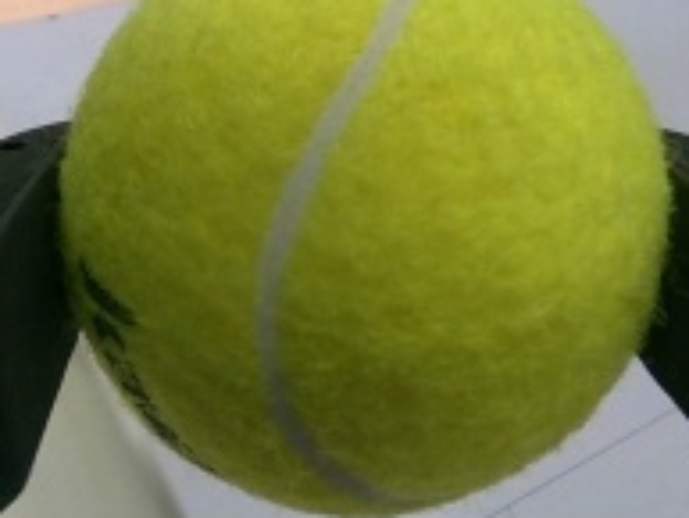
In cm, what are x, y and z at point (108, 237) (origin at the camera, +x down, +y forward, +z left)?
(-0.2, 6.4, 2.0)

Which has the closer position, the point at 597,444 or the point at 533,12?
the point at 533,12

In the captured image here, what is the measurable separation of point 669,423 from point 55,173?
245 mm

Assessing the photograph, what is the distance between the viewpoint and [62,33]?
0.365 meters

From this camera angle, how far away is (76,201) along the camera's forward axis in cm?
6.9

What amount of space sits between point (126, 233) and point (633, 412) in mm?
249

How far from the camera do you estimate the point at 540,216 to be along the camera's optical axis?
0.059 m

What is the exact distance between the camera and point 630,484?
25.8 centimetres

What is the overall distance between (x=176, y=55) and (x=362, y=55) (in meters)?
0.015

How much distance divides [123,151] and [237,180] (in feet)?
0.038

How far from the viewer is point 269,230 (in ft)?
0.188

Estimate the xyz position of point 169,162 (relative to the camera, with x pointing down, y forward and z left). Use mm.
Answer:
(-8, 59, 14)

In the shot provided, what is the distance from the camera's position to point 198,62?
0.194ft

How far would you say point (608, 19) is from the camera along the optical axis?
1.433 ft

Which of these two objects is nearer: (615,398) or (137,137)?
(137,137)

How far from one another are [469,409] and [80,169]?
0.129 ft

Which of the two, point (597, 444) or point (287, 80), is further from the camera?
point (597, 444)

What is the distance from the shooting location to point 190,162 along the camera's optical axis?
59 mm

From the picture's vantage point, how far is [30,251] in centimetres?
8.2

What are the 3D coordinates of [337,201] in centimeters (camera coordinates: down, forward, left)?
(-0.4, 5.6, 0.1)
